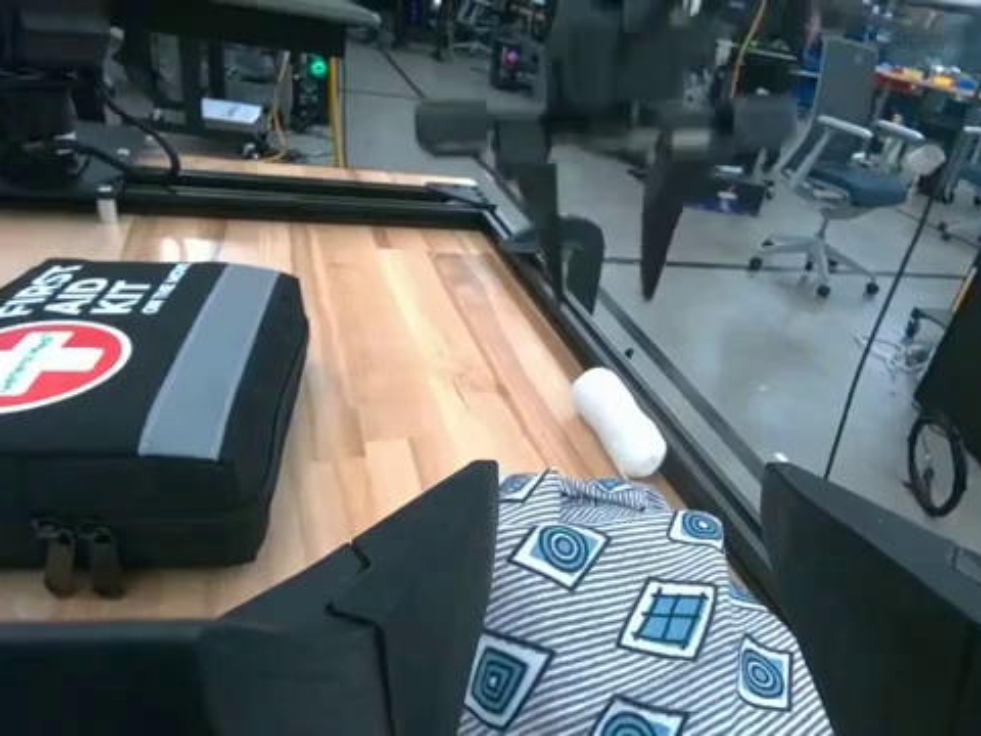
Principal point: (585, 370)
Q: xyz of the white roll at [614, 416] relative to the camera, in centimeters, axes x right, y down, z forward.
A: [2.1, 2.5, 37.5]
